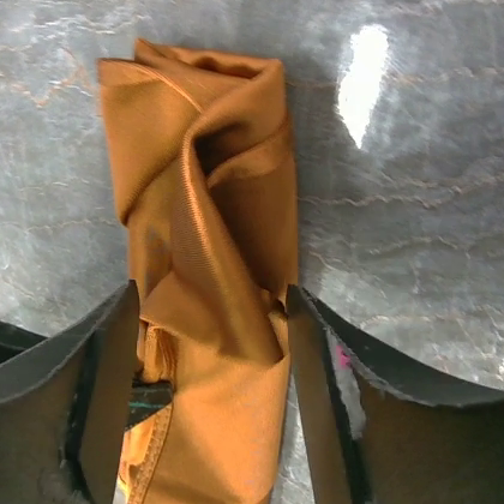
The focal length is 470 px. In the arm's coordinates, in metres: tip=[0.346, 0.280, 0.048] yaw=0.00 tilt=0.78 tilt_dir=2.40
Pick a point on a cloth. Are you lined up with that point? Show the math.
Cloth: pixel (198, 123)
Going straight down, the gripper lands at: (212, 297)
Offset right in the picture ≈ -0.007 m
Offset up in the picture ≈ 0.053 m
Picture right, in the arm's axes = (cos(yaw), sin(yaw)) = (cos(0.00), sin(0.00)) = (1.000, 0.000)
Picture up, in the arm's axes = (-sin(yaw), cos(yaw)) = (0.000, 1.000)
Move = offset right * picture right + offset up * picture up = -0.007 * (1.000, 0.000) + 0.053 * (0.000, 1.000) = (-0.007, 0.053) m
New position = tip + move = (0.346, 0.280) + (-0.007, 0.053) = (0.339, 0.333) m
Length of the move = sqrt((-0.007)^2 + 0.053^2) = 0.053 m
Lined up (within 0.02 m)? 0.053 >= 0.02, so no
